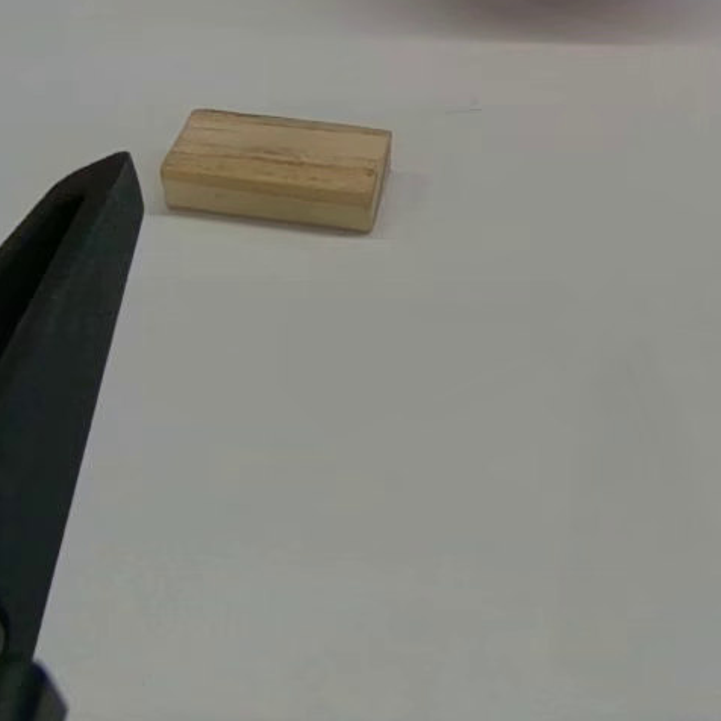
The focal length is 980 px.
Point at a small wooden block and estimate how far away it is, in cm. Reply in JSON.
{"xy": [255, 165], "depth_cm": 27.3}
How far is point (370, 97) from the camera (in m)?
0.33
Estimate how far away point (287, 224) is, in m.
0.28
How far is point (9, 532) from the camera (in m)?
0.08
